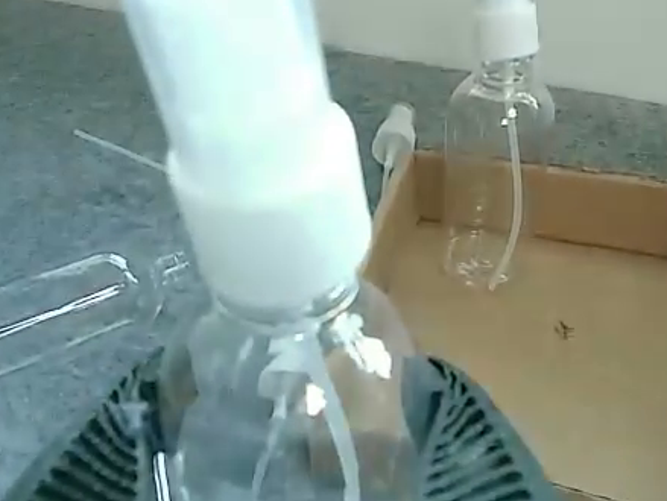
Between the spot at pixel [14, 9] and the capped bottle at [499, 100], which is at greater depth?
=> spot at pixel [14, 9]
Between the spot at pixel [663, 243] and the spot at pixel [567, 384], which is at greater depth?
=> spot at pixel [663, 243]
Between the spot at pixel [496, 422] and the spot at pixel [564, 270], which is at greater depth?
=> spot at pixel [564, 270]
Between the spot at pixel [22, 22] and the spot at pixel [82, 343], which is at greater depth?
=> spot at pixel [22, 22]
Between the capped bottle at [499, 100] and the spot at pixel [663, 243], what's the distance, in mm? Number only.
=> 115
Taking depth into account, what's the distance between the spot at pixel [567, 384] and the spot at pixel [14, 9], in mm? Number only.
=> 525
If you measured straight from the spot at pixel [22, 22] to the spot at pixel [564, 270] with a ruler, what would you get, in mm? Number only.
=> 464
